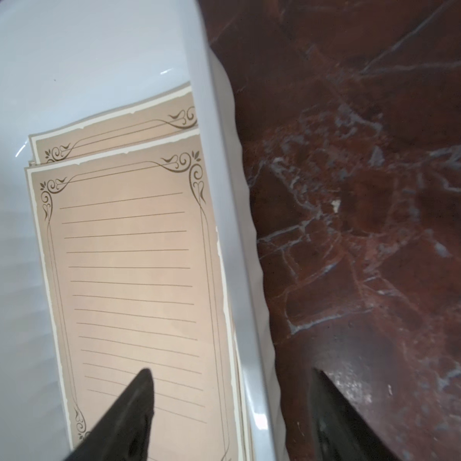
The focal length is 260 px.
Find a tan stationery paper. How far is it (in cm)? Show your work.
Position in the image: (154, 119)
Endpoints: (108, 112), (120, 147)
Apparent size = √((120 − 108)² + (147 − 112)²) = 37 px
Actual size ≈ 2.5 cm
Depth = focal length × actual size / apparent size = 260 × 2.5 / 37 = 17.6 cm
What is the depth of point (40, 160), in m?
0.227
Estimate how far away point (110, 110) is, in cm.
18.9
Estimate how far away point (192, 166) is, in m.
0.166
